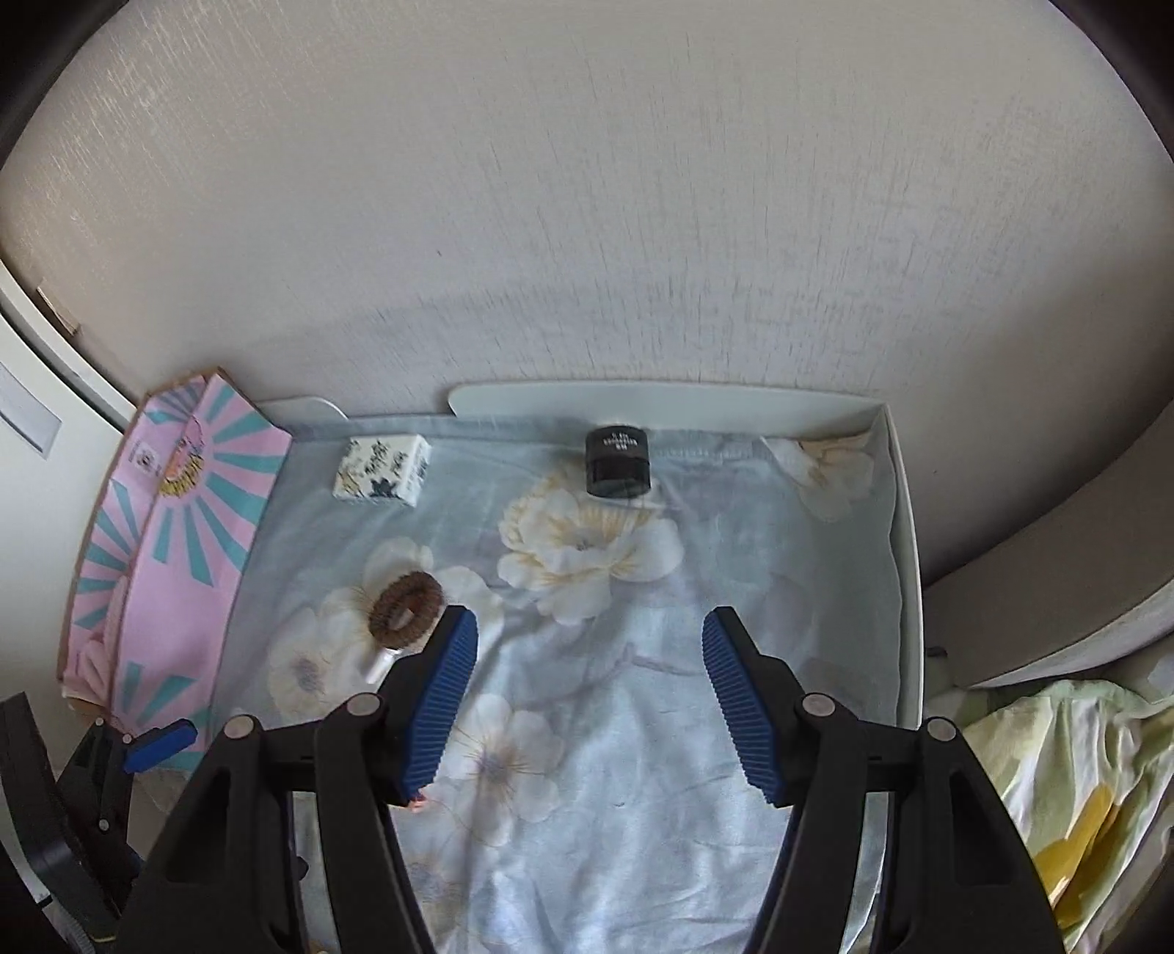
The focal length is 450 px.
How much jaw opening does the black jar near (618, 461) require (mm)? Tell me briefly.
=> Maybe 32 mm.
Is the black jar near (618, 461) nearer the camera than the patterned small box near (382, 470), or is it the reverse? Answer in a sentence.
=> The black jar is nearer the lens.
